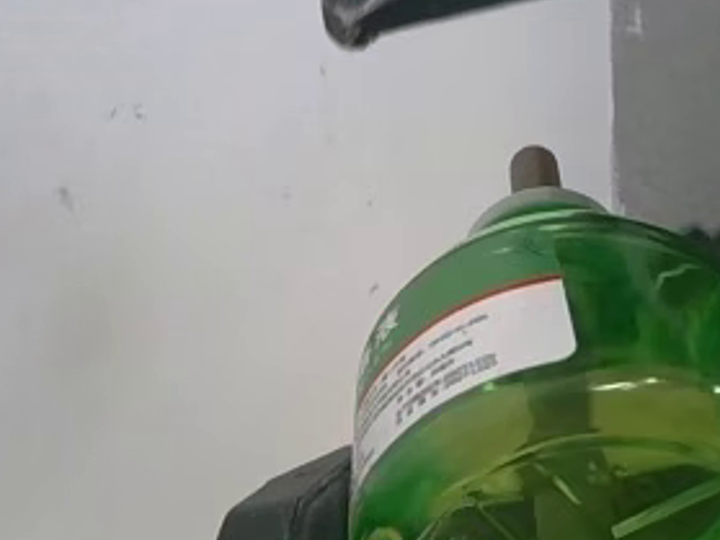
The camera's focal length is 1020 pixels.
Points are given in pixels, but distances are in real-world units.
The distance from the spot at pixel <316, 282> to the spot at pixel <514, 233> is 11.2 inches.
Measured from the camera, the spot at pixel <409, 432> is 3.2 inches away.
The camera depth at the spot at pixel <316, 282> is 14.8 inches.
In terms of distance to the camera, between the spot at pixel <261, 505> and the spot at pixel <310, 130> the larger belongs to the spot at pixel <310, 130>.
The distance from the camera to the spot at pixel <365, 463> is 3.3 inches.
